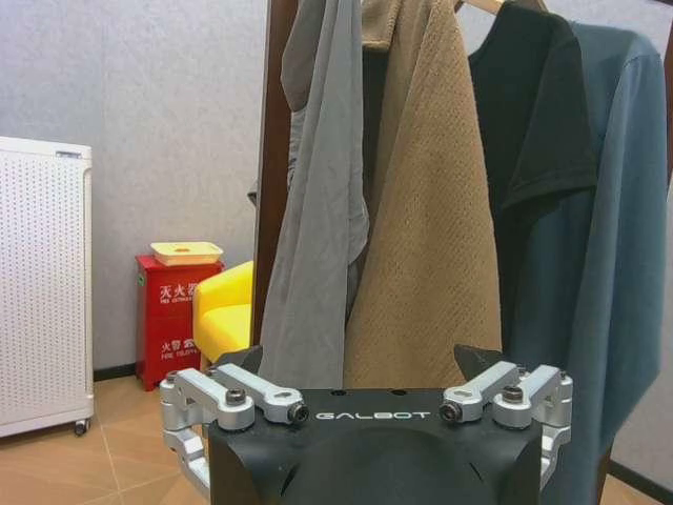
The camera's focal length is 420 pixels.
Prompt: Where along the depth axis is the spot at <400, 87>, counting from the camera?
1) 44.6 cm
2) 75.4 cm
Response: 1)

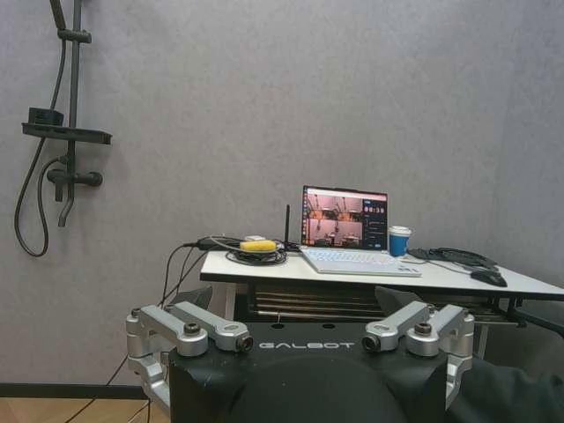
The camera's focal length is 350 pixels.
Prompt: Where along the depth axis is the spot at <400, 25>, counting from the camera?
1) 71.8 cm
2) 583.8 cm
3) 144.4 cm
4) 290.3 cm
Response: 3)

